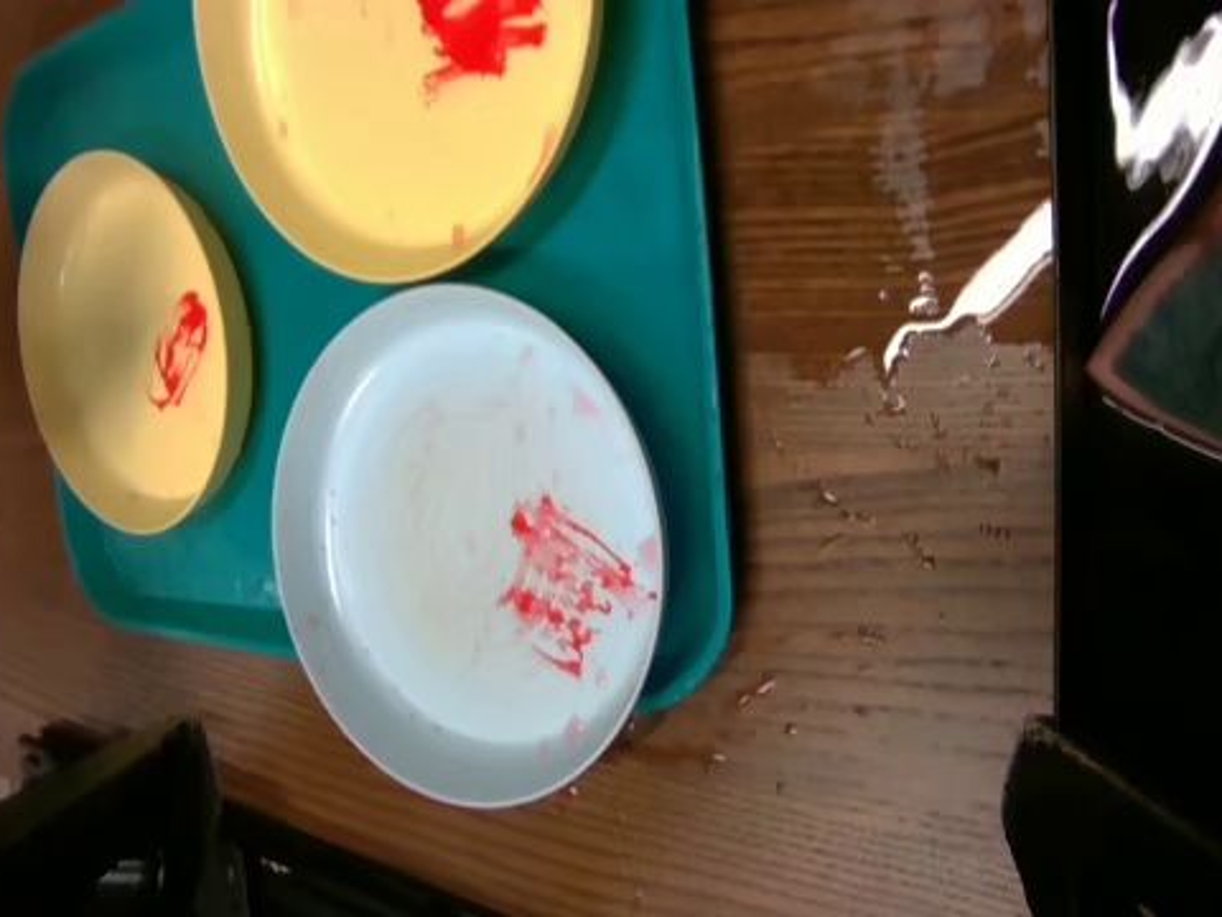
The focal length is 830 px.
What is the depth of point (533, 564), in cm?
30.2
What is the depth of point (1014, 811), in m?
0.093
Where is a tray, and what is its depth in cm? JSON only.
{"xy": [599, 258], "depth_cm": 28.3}
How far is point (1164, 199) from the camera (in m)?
0.190
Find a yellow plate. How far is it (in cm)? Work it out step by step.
Position in the image: (136, 340)
Endpoints: (103, 150), (166, 529)
Size in the image = √((166 − 103)² + (529 − 150)²) = 384 px
Actual size ≈ 18.8 cm
Depth = focal length × actual size / size in the image = 830 × 18.8 / 384 = 40.6 cm
